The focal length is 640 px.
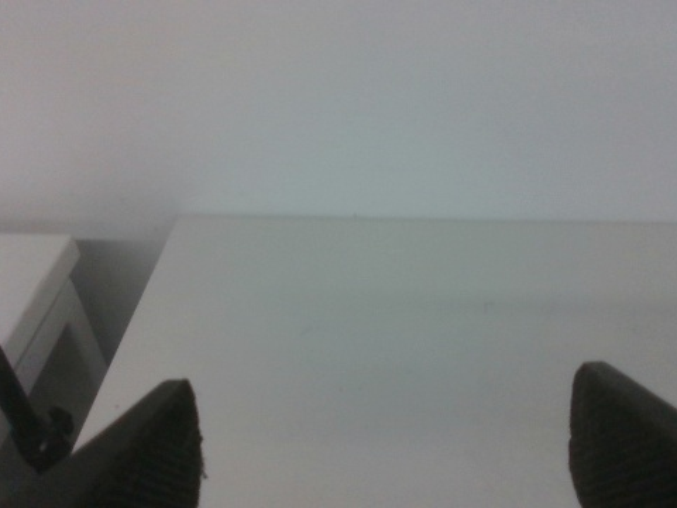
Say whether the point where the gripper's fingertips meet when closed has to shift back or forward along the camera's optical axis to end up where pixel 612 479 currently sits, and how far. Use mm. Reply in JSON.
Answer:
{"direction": "back", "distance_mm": 20}

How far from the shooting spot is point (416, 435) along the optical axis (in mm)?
425

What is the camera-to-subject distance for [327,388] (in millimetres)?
462

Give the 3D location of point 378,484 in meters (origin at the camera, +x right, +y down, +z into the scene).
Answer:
(0.025, 0.144, 0.398)

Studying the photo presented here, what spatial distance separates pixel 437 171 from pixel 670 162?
21.7 cm

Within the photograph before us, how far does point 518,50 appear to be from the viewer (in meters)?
0.536

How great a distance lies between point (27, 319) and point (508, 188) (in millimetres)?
444

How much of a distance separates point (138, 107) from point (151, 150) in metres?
0.042

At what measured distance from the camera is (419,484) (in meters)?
0.396

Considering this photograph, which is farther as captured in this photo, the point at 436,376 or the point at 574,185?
the point at 574,185

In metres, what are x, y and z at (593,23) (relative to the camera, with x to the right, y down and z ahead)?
(0.209, -0.190, 0.517)

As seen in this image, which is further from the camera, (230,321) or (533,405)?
(230,321)

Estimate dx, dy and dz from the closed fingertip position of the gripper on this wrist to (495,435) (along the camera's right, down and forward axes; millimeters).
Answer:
(94, 92, 303)

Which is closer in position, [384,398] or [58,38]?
[384,398]

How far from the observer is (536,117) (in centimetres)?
56.9

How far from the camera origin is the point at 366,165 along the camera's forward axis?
609 mm

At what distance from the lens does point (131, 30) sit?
0.556 metres

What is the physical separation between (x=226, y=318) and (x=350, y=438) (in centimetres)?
15.9

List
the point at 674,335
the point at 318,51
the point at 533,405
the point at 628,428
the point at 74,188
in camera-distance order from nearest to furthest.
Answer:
the point at 628,428, the point at 533,405, the point at 674,335, the point at 318,51, the point at 74,188

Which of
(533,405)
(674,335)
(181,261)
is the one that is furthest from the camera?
(181,261)

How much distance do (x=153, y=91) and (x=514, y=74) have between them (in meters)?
0.321

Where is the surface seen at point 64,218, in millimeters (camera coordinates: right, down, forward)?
(-281, -37, 676)

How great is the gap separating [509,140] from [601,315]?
0.182 m

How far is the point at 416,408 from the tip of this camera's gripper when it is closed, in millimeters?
337

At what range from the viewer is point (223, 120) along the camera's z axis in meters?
0.597

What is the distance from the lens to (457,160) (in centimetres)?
59.9

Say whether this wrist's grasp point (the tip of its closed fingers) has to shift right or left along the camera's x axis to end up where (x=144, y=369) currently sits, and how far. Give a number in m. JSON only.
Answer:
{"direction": "left", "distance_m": 0.156}
